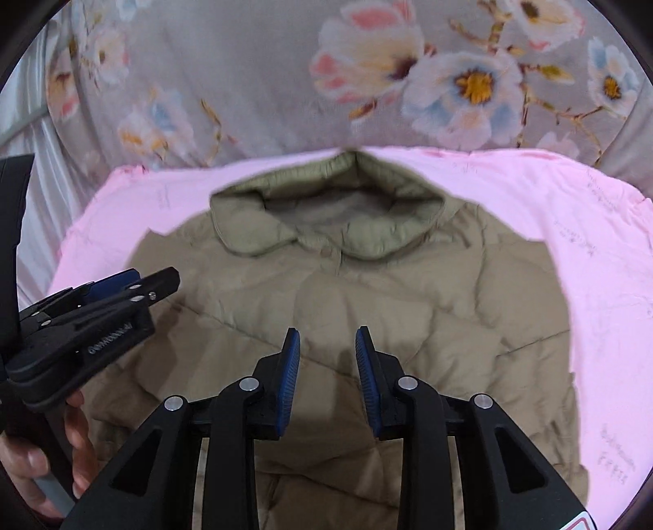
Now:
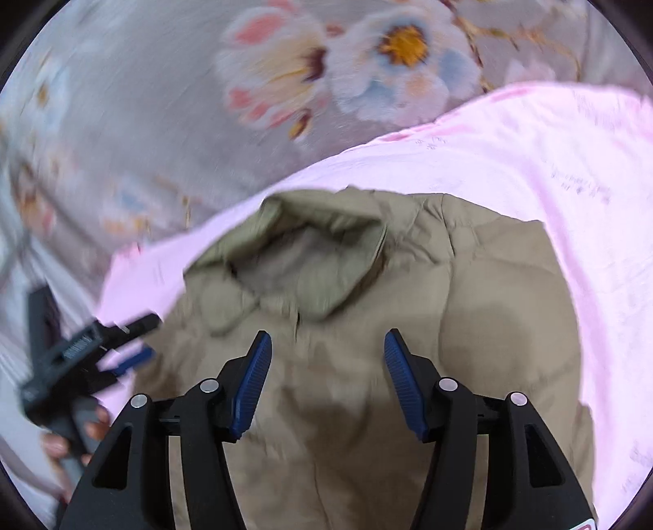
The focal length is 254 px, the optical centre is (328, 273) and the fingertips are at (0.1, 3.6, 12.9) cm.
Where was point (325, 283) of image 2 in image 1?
[380, 234]
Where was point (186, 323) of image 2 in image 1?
[196, 244]
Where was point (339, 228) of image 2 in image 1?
[404, 194]
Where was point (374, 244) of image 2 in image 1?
[432, 214]
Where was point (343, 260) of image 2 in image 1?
[398, 221]
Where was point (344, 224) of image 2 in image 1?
[410, 193]
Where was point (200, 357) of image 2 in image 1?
[215, 276]
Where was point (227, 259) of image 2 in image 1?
[270, 193]
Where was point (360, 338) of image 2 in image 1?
[406, 282]
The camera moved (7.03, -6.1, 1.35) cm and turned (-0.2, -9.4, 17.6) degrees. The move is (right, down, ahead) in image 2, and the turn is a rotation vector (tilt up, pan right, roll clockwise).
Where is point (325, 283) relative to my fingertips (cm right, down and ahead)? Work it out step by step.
Same point in image 1: (380, 234)
Lens distortion: small
Without the rotation = (380, 234) rotated by (0.2, 9.4, -17.6) degrees = (409, 210)
Parallax in x = 409 − 325 = 84 px
Pixels from centre = 409 − 328 = 81 px
Depth = (focal length × move right − pixels from centre × move ahead) ÷ parallax = (254 × 7.03 − 81 × 1.35) ÷ 84 = (1785.62 − 109.35) ÷ 84 = 1676.27 ÷ 84 = 20.0 cm
Right of the camera = (x − centre x) × depth ÷ focal length = (325 − 328) × 20.0 ÷ 254 = -0.2 cm
Down from the camera = (y − centre y) × depth ÷ focal length = (283 − 273) × 20.0 ÷ 254 = 0.8 cm
From the fingertips = (right, down, depth) − fingertips = (-0.2, 0.8, 20.0) − (0.1, 3.6, 12.9) = (-0.3, -2.8, 7.1) cm
Would closing now pinch that exact spot? no
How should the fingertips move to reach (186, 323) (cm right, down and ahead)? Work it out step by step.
Same point in image 1: (196, 244)
Lens distortion: too large to triangulate
Estimated depth ≈ 29.4 cm
Right of the camera ≈ -18.9 cm
Down from the camera ≈ 6.6 cm
From the fingertips = (right, down, depth) − fingertips = (-18.9, 6.6, 29.4) − (0.1, 3.6, 12.9) = (-19.0, 3.0, 16.5) cm
Would closing now pinch that exact spot? no
